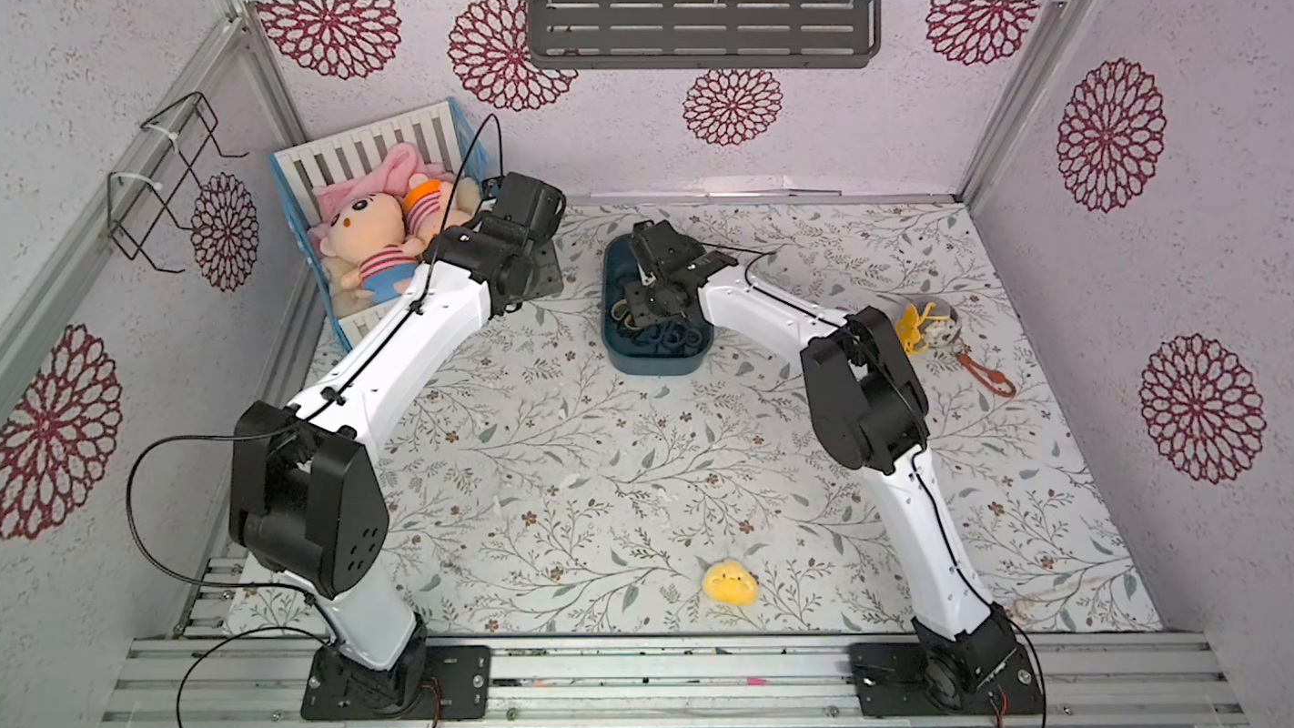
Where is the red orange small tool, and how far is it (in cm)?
(988, 377), 100.9 cm
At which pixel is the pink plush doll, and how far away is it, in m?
(359, 222), 0.985 m
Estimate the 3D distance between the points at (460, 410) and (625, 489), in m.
0.263
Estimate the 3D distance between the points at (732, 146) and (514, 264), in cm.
71.6
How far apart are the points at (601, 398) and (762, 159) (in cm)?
55.0
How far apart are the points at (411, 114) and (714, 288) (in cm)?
61.0
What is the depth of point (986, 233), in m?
1.250
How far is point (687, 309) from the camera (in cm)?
79.9
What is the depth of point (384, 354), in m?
0.510
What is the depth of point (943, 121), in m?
1.182
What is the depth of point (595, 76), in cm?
110.9
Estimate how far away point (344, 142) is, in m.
1.052
